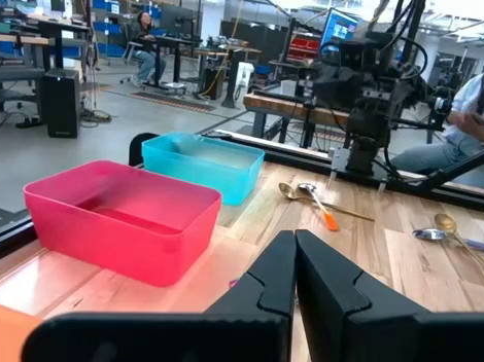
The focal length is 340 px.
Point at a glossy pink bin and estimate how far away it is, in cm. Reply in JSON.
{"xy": [131, 214], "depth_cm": 45.4}
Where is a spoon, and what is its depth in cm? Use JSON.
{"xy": [446, 224], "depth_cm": 57.2}
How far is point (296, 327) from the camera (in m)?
0.318
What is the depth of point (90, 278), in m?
0.332
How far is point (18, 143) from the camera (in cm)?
284.7
